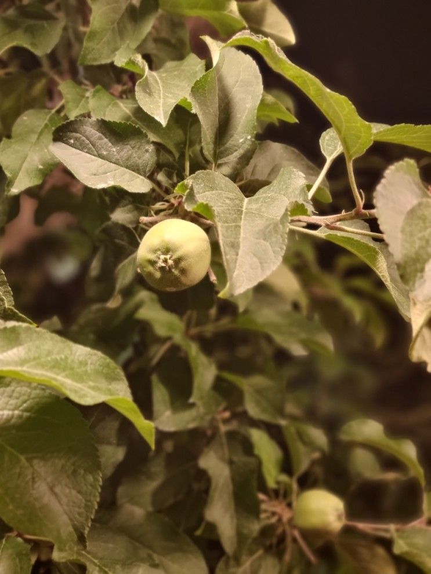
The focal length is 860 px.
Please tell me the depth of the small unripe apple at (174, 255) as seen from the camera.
43.2 centimetres
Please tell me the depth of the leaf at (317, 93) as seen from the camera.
44.4 centimetres
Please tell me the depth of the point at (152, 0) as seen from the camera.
54.0 centimetres
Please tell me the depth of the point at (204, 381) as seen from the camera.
59.6 centimetres
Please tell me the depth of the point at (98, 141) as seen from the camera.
46.7 centimetres
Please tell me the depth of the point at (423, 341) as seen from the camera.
42.1 centimetres
